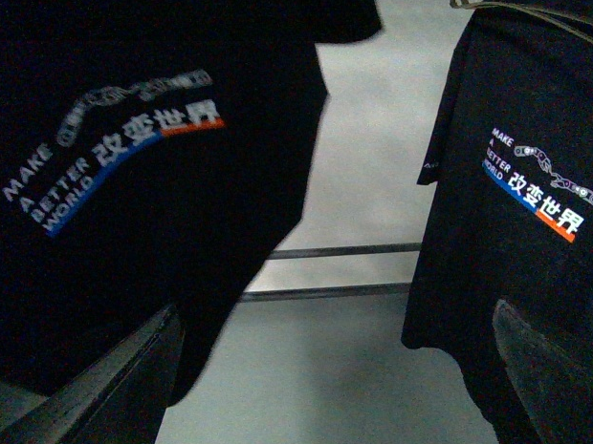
viewer distance to the spot at (586, 305) = 53 centimeters
closest to lens, the spot at (497, 186) or the spot at (417, 315) = The spot at (497, 186)
the spot at (585, 237) camera distance = 52 centimeters
the spot at (46, 412) compared to the spot at (570, 108), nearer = The spot at (46, 412)
distance from camera to the spot at (563, 282) = 56 centimeters
line length the spot at (586, 305) to the spot at (417, 315) = 44 centimeters
